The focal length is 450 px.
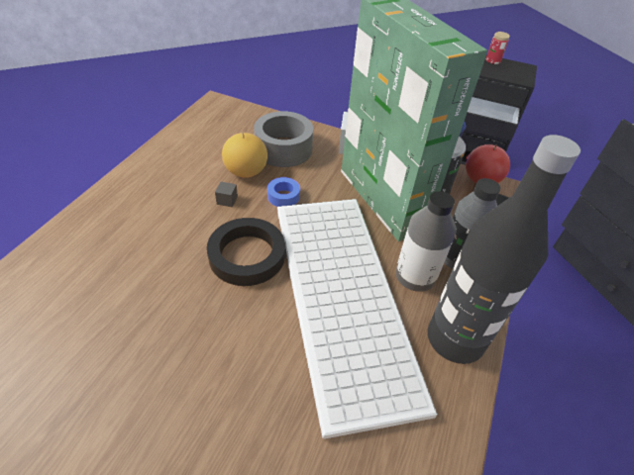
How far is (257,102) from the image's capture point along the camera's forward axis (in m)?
2.617

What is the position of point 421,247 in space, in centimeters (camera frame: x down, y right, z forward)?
(1.3, 13.2, 56.8)

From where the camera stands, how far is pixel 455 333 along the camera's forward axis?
1.709ft

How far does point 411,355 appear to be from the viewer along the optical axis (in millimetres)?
546

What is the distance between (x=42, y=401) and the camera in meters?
0.500

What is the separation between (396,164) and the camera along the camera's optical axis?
630mm

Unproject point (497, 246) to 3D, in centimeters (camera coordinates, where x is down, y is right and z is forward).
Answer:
(0.9, 16.9, 42.0)

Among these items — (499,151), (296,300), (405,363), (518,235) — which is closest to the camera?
(518,235)

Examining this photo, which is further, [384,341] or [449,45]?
[384,341]

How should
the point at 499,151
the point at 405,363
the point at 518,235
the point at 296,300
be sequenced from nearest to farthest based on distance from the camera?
the point at 518,235, the point at 405,363, the point at 296,300, the point at 499,151

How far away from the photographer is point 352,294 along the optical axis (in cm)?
60.0

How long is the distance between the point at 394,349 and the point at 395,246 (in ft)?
0.612

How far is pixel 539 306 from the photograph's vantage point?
1729 millimetres

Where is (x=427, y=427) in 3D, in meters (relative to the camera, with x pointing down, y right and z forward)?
(0.213, 0.124, 0.502)

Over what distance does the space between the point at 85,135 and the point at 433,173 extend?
2.227 metres

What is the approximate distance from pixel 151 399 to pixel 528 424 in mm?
1313

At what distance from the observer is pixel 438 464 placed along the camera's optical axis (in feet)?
1.563

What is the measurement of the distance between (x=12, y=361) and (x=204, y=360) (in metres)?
0.224

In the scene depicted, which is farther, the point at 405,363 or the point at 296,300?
the point at 296,300

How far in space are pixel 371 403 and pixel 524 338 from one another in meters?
1.334

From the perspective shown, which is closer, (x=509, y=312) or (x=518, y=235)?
(x=518, y=235)

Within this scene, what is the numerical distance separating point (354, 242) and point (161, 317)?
0.285 metres

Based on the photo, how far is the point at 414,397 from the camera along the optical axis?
508 millimetres
